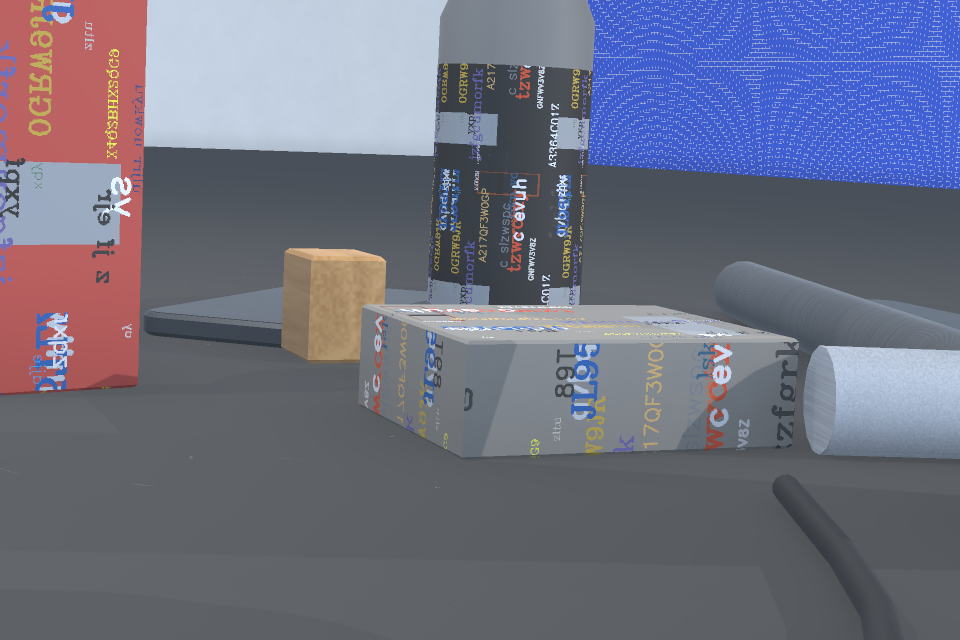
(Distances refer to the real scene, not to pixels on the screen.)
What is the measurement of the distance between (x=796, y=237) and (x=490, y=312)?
3.167ft

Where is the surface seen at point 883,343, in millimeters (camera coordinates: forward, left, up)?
(494, -120, -7)

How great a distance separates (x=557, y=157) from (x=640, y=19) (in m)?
3.684

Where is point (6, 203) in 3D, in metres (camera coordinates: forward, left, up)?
(0.431, 0.123, 0.030)

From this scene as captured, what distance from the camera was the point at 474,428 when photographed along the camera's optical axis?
0.381m

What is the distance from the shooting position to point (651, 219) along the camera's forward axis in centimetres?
155.1

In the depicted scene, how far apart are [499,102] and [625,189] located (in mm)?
1864

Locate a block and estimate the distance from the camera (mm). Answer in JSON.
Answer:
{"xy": [328, 302], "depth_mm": 520}

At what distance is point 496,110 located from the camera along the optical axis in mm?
549

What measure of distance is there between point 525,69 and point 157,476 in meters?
0.244

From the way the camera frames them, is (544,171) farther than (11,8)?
Yes

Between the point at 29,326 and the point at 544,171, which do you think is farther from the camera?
the point at 544,171

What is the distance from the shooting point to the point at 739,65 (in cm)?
390.9

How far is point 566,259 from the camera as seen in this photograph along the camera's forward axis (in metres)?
0.563

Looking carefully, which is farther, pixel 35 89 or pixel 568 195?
pixel 568 195

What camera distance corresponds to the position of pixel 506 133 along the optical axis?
0.549 meters

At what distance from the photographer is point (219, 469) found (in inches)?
14.13

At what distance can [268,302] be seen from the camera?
2.019 feet
